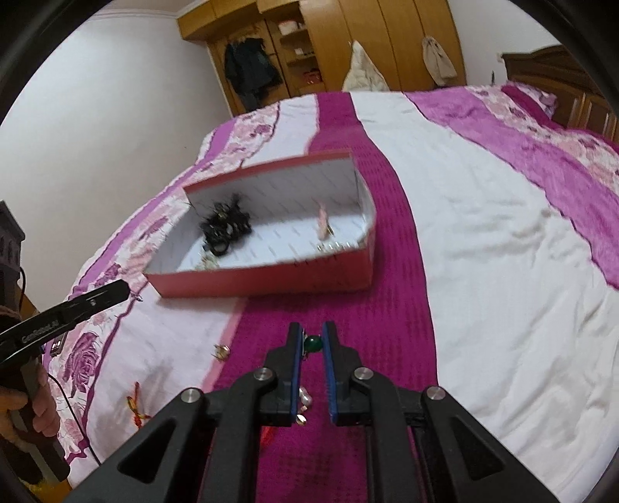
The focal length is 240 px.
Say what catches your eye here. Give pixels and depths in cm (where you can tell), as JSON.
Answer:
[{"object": "open box", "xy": [271, 279], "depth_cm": 22.0}, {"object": "wardrobe", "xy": [329, 47]}]

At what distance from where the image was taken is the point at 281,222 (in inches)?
13.27

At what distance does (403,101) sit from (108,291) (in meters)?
1.24

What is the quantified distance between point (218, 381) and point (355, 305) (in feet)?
0.45

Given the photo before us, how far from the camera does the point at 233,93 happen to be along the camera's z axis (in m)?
2.47

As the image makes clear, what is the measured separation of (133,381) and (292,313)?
0.662ft

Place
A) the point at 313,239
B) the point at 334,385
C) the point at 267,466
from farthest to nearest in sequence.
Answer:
the point at 313,239
the point at 267,466
the point at 334,385

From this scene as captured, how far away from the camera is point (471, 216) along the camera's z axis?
0.24 metres

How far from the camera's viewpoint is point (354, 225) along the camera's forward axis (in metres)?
0.29

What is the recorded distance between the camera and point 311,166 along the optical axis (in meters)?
0.29

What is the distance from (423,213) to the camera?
10.70 inches

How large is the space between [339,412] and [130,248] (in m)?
0.58

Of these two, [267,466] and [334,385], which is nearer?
[334,385]

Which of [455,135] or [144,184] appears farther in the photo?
[144,184]

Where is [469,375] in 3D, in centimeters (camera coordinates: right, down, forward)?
(11.4, 7.6, 12.8)

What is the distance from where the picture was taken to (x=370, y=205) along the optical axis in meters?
0.25

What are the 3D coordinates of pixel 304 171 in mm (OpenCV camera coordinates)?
(-7, -130, 302)

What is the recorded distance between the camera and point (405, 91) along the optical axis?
1821mm
